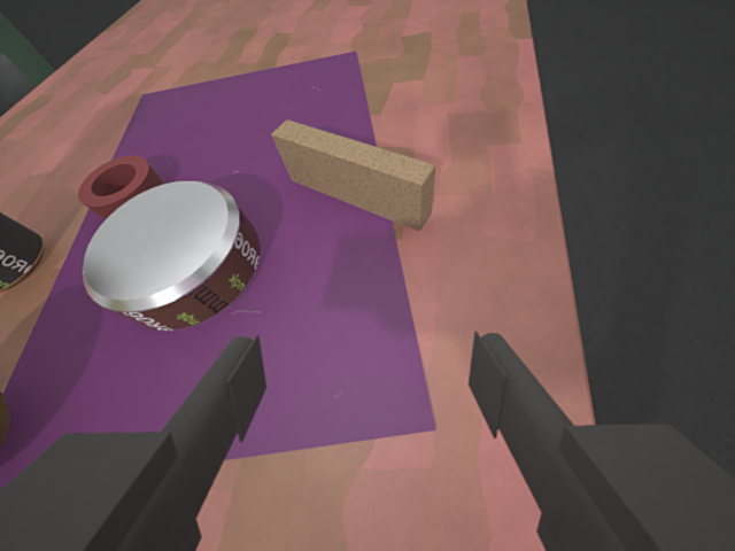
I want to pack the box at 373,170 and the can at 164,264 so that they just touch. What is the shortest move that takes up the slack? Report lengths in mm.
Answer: 44 mm.
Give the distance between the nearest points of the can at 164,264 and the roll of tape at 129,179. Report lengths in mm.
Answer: 30 mm.
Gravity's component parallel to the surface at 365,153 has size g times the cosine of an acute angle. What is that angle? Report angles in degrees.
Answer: 90°.
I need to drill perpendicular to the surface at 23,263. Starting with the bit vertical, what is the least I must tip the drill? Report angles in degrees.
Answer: 89°.
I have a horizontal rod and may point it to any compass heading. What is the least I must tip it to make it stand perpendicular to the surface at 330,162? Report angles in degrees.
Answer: 0°.
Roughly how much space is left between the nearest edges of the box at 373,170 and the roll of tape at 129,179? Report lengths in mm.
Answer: 99 mm.
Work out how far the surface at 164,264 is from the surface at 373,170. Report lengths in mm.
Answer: 115 mm.
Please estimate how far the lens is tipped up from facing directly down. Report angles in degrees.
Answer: 30°.
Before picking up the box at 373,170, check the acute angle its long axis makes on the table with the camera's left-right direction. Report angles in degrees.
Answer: 32°.
